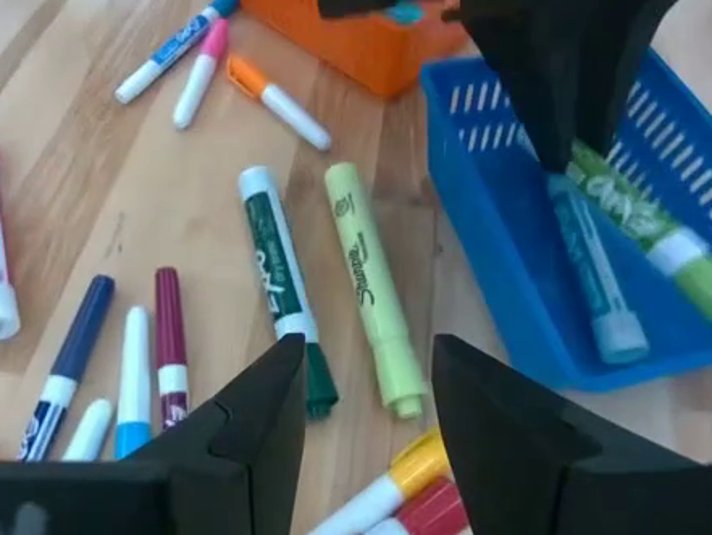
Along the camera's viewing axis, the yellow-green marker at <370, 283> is 22 centimetres out.
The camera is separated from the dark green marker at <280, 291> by 22 centimetres.
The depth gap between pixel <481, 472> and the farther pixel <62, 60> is 22 centimetres.
